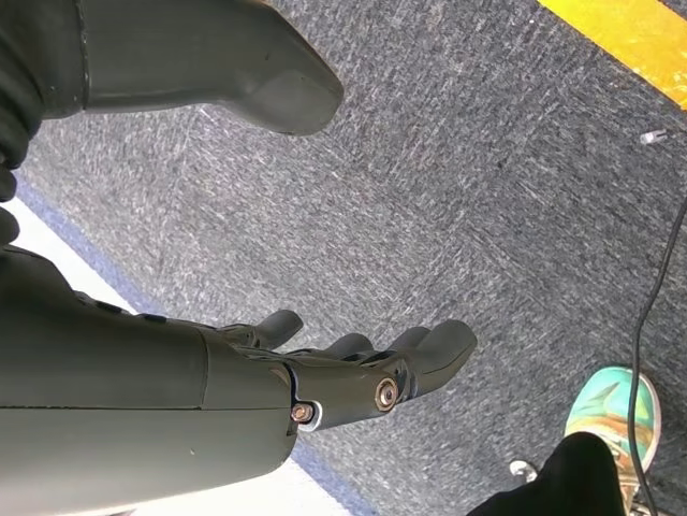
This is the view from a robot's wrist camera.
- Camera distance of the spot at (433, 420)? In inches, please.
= 38.7
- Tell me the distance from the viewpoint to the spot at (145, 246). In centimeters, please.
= 118.4
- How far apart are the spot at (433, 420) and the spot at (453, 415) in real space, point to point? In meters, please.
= 0.053
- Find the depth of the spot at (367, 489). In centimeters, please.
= 120.4
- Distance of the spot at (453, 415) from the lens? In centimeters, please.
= 95.0
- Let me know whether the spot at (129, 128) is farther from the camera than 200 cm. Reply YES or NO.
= NO
